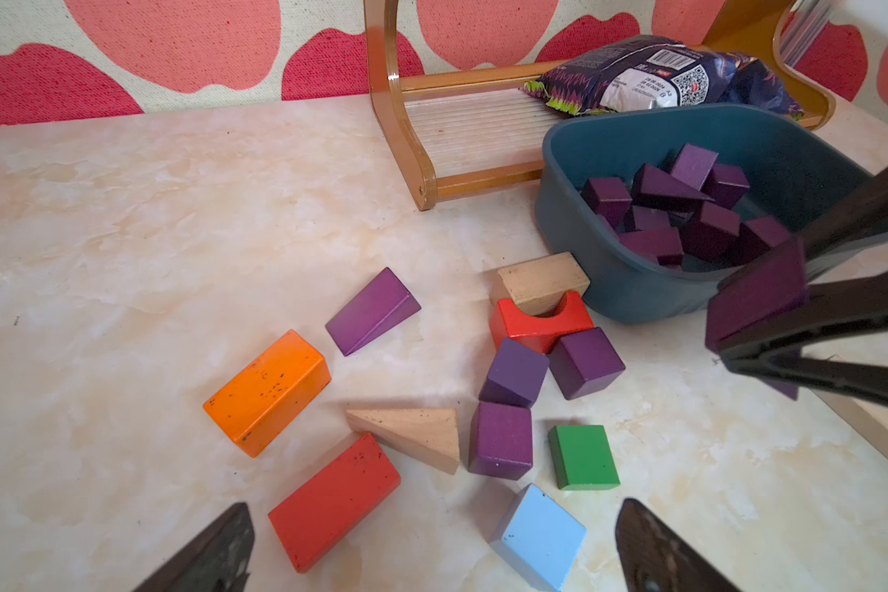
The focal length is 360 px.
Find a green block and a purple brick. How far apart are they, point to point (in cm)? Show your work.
Green block: pixel (581, 450), depth ≈ 20.0 cm
Purple brick: pixel (384, 303), depth ≈ 24.1 cm
Gap across the image ≈ 13.8 cm
Depth gap = 24.1 - 20.0 = 4.1 cm
Total distance = √(gap across the image² + depth gap²) = √(13.8² + 4.1²) = 14.4 cm
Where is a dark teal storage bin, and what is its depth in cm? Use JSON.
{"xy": [801, 177], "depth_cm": 29.5}
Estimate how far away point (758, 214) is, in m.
0.327
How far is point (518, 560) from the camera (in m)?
0.165
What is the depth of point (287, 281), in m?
0.269
